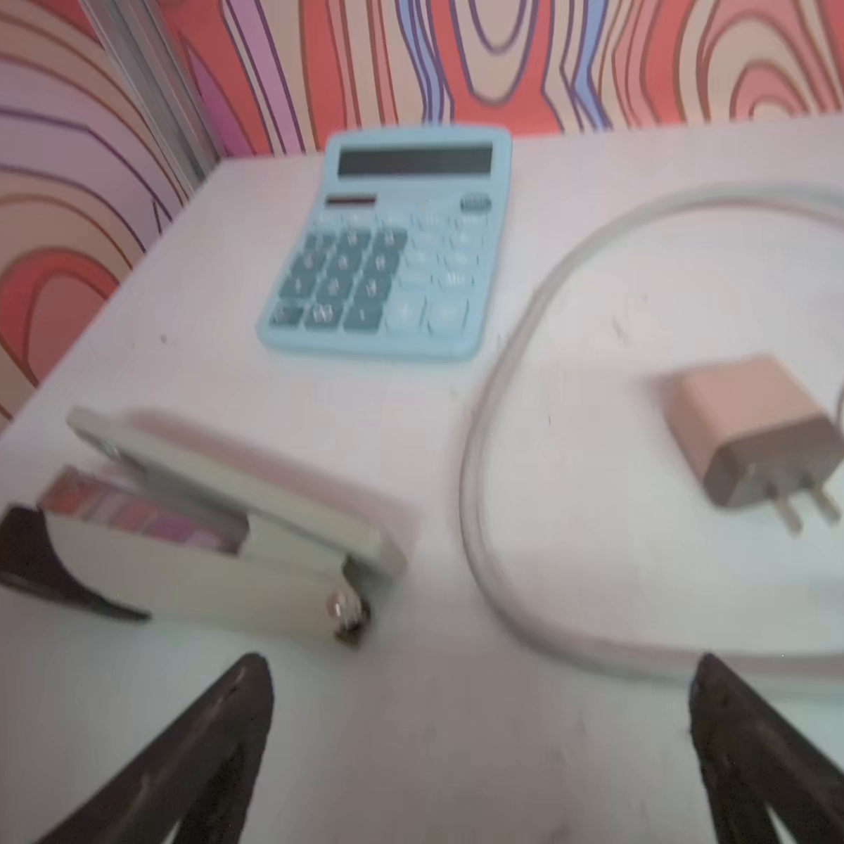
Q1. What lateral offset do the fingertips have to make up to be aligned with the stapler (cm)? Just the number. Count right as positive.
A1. -8.9

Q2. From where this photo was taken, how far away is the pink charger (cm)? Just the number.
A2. 16.1

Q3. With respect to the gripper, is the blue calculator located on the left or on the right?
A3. left

